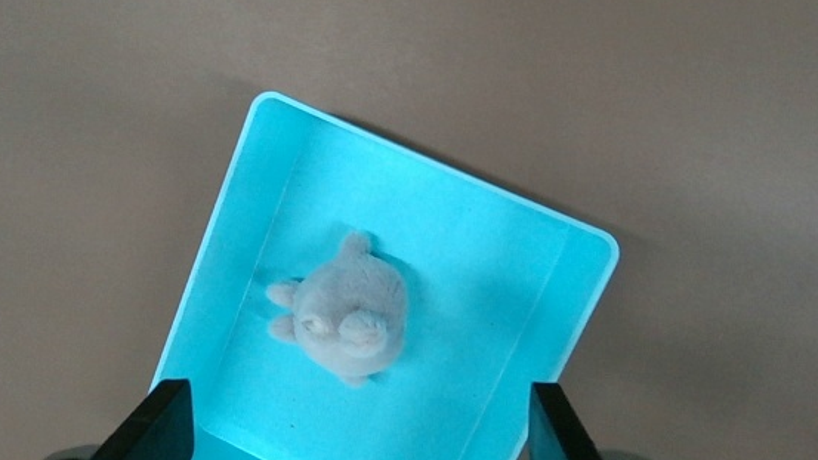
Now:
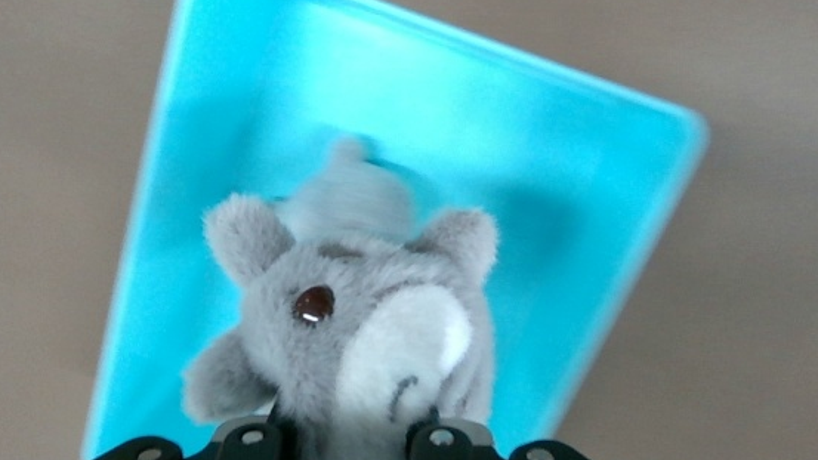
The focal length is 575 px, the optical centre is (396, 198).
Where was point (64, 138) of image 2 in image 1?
[126, 218]
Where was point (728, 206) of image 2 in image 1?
[662, 309]
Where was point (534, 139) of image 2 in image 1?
[505, 245]
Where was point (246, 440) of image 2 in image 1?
on the gripper
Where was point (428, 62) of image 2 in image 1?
[423, 180]
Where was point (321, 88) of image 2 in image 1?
[338, 193]
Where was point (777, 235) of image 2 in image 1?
[702, 336]
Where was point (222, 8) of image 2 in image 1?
[269, 135]
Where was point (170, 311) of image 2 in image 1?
[198, 368]
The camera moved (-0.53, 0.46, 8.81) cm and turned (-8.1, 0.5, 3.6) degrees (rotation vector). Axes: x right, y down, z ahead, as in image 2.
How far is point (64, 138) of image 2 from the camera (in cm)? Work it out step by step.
Match in image 1: (126, 218)
Lens distortion: small
With the camera's turn undone = (126, 218) rotated by (8.1, -0.5, -3.6) degrees = (118, 154)
Shift in x = 118 - 64 = 54 px
Pixels from centre = 118 - 396 = -278 px
Depth = (focal length × move right - pixels from centre × move ahead) / shift = (575 × (-0.53) - (-278) × 8.81) / 54 = (-304.75 - (-2449.18)) / 54 = 2144.43 / 54 = 39.7 cm
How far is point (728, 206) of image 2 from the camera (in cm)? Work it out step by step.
Match in image 1: (662, 309)
Lens distortion: small
With the camera's turn undone = (662, 309) rotated by (8.1, -0.5, -3.6) degrees = (656, 210)
Shift in x = 656 - 728 = -72 px
Pixels from centre = 656 - 396 = 260 px
Depth = (focal length × move right - pixels from centre × move ahead) / shift = (575 × (-0.53) - 260 × 8.81) / (-72) = (-304.75 - 2290.6) / (-72) = -2595.35 / (-72) = 36.0 cm
